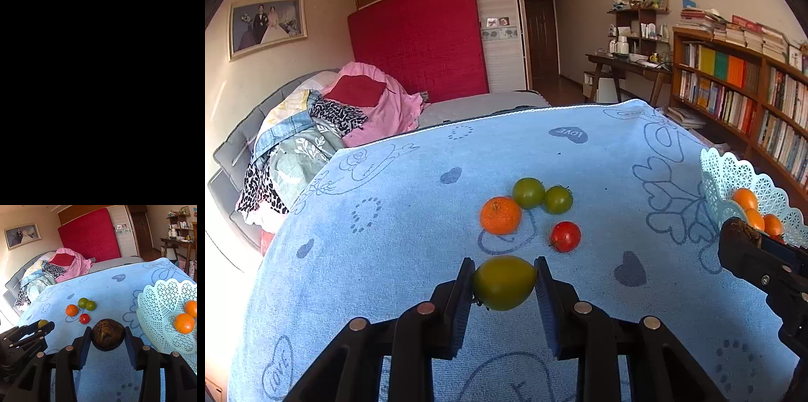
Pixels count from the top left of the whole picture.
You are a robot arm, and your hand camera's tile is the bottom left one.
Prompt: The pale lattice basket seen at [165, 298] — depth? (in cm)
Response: 20.2 cm

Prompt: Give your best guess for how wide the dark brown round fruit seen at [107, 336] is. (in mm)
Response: 38 mm

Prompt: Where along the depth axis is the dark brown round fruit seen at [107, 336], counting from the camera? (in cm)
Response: 10.4 cm

